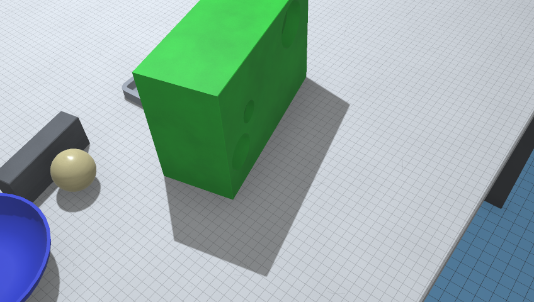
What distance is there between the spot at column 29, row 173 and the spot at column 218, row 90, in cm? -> 22
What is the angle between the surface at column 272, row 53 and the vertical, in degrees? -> 0
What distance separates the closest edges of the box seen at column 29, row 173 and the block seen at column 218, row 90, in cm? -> 10
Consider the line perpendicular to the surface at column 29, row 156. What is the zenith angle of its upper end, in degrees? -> 0
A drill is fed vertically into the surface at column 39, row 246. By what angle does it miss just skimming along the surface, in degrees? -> 48
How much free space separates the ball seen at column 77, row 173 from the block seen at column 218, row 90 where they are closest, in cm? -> 6
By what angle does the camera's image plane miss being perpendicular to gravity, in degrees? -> 41
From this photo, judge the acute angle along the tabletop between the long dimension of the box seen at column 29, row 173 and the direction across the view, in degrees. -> 64
